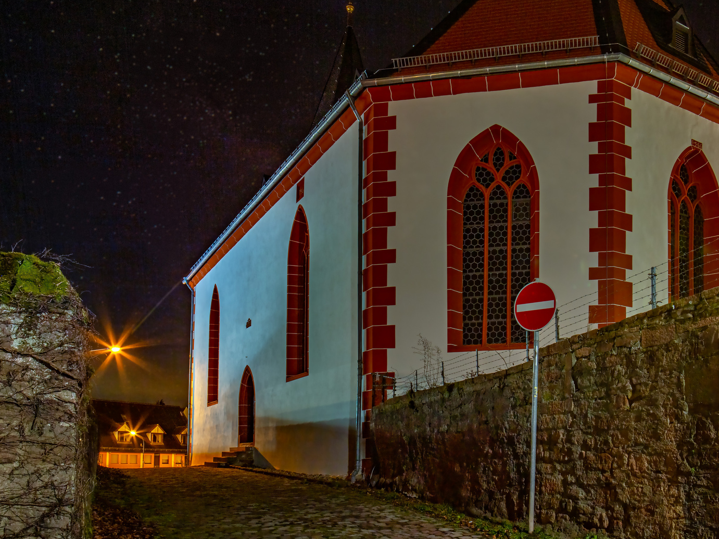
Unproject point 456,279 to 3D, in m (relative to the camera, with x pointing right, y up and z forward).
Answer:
(1.70, -0.18, 14.45)

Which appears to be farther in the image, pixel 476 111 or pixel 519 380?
pixel 476 111

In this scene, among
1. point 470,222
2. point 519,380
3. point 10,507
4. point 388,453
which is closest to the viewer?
point 10,507

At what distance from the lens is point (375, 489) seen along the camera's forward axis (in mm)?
12752

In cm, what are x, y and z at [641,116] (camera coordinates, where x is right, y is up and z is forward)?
(490, 266, 1422)

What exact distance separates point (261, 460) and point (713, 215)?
12.2 meters

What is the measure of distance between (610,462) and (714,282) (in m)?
9.43

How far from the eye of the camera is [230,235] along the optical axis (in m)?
26.1

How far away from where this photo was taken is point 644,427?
6762mm

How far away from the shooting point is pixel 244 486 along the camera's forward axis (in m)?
13.5

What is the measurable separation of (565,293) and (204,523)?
716cm

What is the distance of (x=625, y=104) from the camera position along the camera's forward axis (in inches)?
552

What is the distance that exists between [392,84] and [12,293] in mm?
10353

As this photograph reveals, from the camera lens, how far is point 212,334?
28.2 m

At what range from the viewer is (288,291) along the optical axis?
19.9m

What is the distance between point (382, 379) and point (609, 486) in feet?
24.5

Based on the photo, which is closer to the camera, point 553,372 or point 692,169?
point 553,372

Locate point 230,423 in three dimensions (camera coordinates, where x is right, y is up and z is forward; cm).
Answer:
(-380, -455, 2453)

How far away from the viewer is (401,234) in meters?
14.7

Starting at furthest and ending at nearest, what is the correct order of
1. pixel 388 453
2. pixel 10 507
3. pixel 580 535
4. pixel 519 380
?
pixel 388 453
pixel 519 380
pixel 580 535
pixel 10 507

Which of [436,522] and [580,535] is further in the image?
[436,522]

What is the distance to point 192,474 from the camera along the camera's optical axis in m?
16.2

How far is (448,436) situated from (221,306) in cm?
1758
